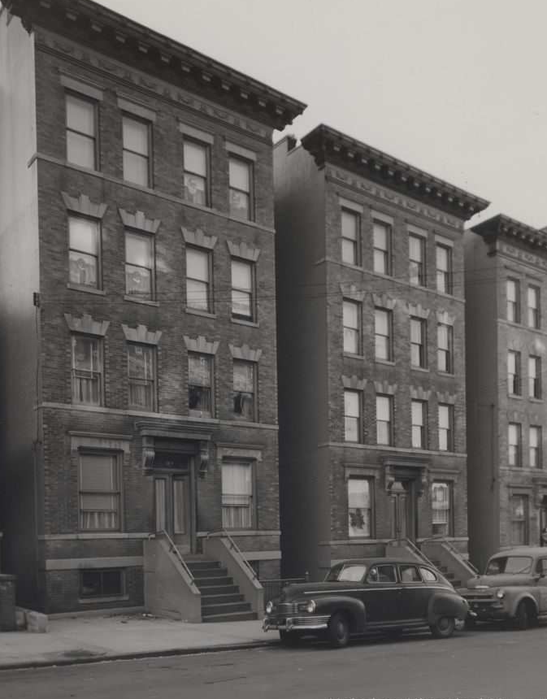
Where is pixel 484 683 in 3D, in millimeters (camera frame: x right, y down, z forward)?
(3033, 4819, 12348)

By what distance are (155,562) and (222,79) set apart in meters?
14.1

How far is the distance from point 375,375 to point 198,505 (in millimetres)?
9102

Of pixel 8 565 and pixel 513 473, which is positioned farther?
pixel 513 473

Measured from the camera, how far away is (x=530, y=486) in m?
35.5

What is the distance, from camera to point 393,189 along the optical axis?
1247 inches

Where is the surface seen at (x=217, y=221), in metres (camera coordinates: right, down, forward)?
(-1.68, -3.84, 25.71)

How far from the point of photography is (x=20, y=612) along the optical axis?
1947 centimetres

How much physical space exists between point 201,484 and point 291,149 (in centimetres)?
1346

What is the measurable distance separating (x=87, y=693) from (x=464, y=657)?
698cm

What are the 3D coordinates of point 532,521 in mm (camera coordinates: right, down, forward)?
(10722, 7108, 35414)

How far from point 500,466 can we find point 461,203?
34.9 ft

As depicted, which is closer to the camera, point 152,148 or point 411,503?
point 152,148

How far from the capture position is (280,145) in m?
32.2

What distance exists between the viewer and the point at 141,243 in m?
23.9

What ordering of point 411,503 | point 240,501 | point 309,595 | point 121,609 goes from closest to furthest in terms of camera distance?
point 309,595
point 121,609
point 240,501
point 411,503

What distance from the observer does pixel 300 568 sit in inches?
1142

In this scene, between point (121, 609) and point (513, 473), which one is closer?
point (121, 609)

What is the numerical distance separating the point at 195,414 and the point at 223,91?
9.76m

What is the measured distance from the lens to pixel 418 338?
32653mm

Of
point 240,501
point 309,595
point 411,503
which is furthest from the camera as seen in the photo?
point 411,503

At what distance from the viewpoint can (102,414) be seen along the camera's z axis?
2223 centimetres

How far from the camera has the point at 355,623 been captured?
17.2 metres
